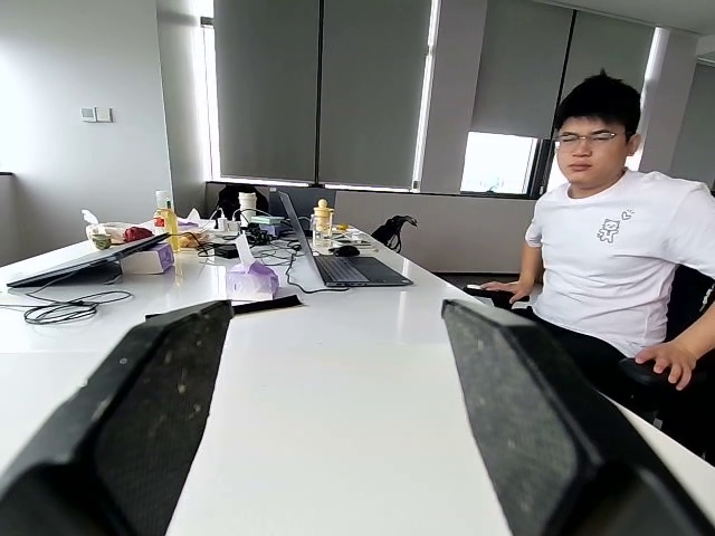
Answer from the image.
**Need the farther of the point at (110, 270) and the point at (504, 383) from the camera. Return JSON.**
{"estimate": "point at (110, 270)"}

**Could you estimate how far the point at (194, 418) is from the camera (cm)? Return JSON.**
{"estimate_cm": 8.0}

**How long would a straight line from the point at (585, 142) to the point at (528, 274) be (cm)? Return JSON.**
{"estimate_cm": 40.9}

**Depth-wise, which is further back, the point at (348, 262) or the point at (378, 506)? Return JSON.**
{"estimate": "point at (348, 262)"}

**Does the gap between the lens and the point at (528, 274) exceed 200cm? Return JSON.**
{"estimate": false}

